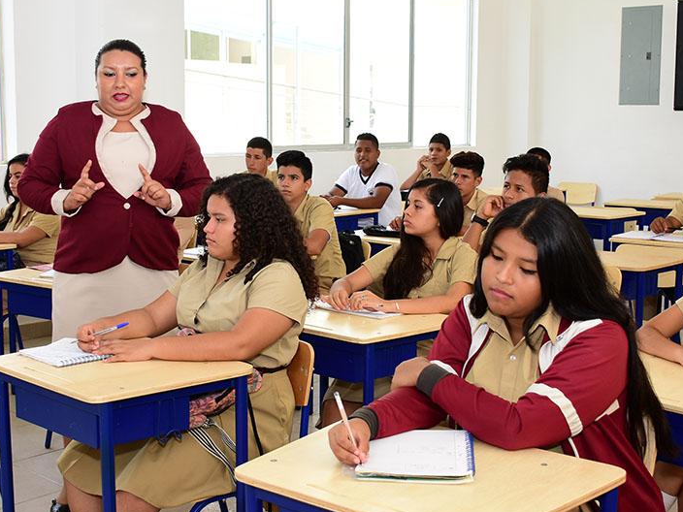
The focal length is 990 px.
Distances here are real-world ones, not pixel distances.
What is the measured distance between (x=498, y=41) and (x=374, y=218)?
340 centimetres

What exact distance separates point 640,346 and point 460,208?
89cm

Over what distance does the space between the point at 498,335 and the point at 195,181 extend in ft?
5.33

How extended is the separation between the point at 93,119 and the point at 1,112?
3.40m

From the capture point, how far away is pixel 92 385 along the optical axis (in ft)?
7.49

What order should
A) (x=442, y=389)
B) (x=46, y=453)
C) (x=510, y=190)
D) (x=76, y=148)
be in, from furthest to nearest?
(x=510, y=190), (x=46, y=453), (x=76, y=148), (x=442, y=389)

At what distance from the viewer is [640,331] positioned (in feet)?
9.24

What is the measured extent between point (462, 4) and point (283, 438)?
7.50 metres

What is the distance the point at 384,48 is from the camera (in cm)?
879

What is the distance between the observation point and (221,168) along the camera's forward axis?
289 inches

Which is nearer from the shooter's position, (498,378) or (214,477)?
(498,378)

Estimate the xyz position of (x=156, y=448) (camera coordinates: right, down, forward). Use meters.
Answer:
(-0.46, 0.48, 2.45)

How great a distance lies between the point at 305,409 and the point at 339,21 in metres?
5.75

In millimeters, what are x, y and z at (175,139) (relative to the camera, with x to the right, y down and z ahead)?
(-560, -394, 3300)

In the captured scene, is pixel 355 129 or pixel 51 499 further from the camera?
pixel 355 129

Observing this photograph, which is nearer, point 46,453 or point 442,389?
point 442,389

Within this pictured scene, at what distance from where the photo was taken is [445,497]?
161cm

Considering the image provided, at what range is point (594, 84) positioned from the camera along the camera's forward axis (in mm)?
9352

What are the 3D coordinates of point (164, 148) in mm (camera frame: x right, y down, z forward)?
(-590, -357, 3267)

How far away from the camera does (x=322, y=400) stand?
3536 mm

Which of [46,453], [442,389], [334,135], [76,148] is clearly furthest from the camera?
[334,135]

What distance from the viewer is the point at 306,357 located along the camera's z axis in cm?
267

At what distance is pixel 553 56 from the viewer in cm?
959
